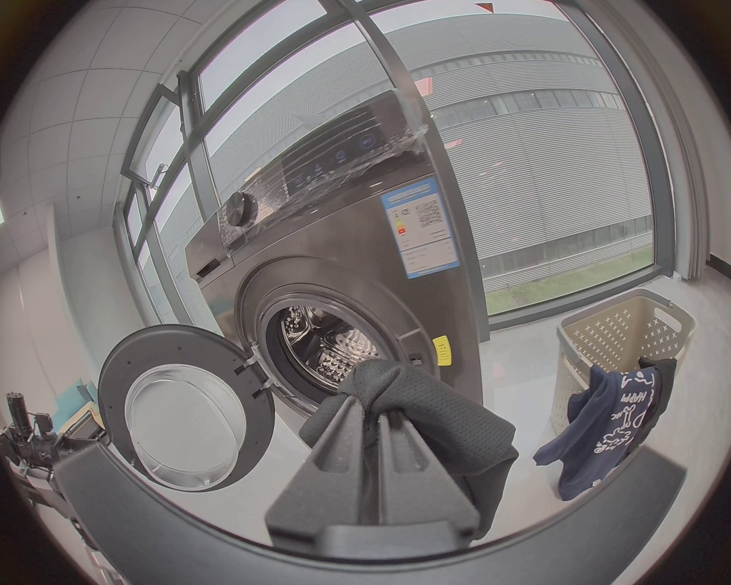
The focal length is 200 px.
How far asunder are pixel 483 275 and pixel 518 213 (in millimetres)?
361

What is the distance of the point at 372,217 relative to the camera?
0.235 m

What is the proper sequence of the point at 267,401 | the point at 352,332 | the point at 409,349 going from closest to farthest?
the point at 409,349
the point at 267,401
the point at 352,332

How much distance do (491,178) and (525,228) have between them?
0.300m

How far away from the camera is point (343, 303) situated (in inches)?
12.16

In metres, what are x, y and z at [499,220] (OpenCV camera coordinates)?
(0.646, -0.347, 0.820)

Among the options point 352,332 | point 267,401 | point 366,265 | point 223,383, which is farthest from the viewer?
point 352,332

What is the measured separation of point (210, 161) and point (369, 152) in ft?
5.879

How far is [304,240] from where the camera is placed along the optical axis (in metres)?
0.274

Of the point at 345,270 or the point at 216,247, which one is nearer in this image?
the point at 345,270

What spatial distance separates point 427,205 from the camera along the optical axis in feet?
0.693

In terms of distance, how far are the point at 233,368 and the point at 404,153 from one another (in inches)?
20.69

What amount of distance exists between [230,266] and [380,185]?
32.2 centimetres

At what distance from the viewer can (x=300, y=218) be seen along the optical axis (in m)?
0.263

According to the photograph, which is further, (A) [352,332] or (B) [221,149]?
(B) [221,149]

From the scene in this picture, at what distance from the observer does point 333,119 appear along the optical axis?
7.91 inches

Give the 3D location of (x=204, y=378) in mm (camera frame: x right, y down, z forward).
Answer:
(-361, 193, 342)

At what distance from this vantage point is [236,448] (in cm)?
30.7

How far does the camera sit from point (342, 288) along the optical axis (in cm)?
29.9

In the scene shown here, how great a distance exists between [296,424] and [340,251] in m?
0.563

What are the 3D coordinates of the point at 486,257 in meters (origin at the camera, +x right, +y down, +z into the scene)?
(0.611, -0.175, 0.907)

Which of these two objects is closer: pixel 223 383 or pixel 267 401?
pixel 223 383

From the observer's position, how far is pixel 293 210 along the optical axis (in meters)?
0.259
